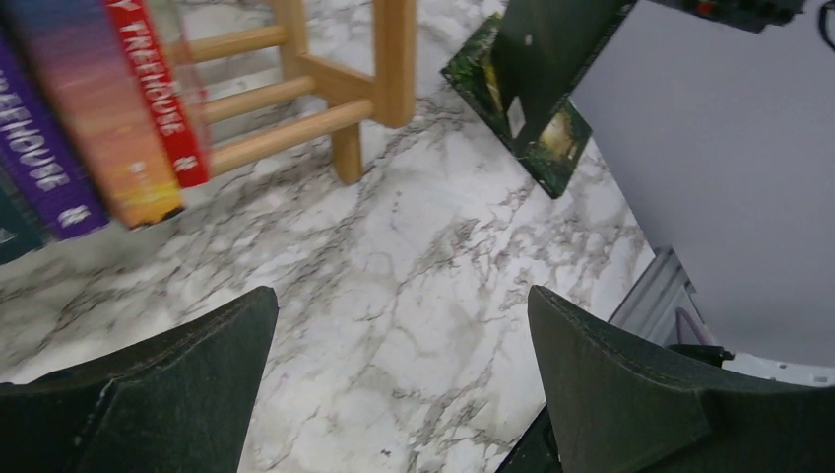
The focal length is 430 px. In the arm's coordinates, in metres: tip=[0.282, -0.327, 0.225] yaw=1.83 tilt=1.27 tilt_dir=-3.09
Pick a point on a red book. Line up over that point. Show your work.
Red book: pixel (175, 113)
Going straight down, the gripper lands at: (256, 347)
Error right in the picture ≈ -0.078 m
Error up in the picture ≈ 0.085 m
Picture right, in the arm's axes = (cos(yaw), sin(yaw)) = (cos(1.83), sin(1.83)) = (-0.256, 0.967)
Picture up, in the arm's axes = (-sin(yaw), cos(yaw)) = (-0.967, -0.256)
Move = error right × picture right + error up × picture up = -0.078 × (-0.256, 0.967) + 0.085 × (-0.967, -0.256) = (-0.062, -0.097) m
Target = tip + move = (0.282, -0.327) + (-0.062, -0.097) = (0.220, -0.424) m
Length of the move = √((-0.062)² + (-0.097)²) = 0.115 m
Lined up already (within 0.02 m)? 0.115 ≥ 0.02, so no
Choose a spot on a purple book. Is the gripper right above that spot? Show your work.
Purple book: pixel (38, 162)
Going straight down, the gripper lands at: (256, 347)
Error right in the picture ≈ -0.116 m
Error up in the picture ≈ 0.048 m
Picture right, in the arm's axes = (cos(yaw), sin(yaw)) = (cos(1.83), sin(1.83)) = (-0.256, 0.967)
Picture up, in the arm's axes = (-sin(yaw), cos(yaw)) = (-0.967, -0.256)
Move = error right × picture right + error up × picture up = -0.116 × (-0.256, 0.967) + 0.048 × (-0.967, -0.256) = (-0.017, -0.124) m
Target = tip + move = (0.282, -0.327) + (-0.017, -0.124) = (0.265, -0.451) m
Length of the move = √((-0.017)² + (-0.124)²) = 0.125 m
Lined up (within 0.02 m)? 0.125 ≥ 0.02, so no
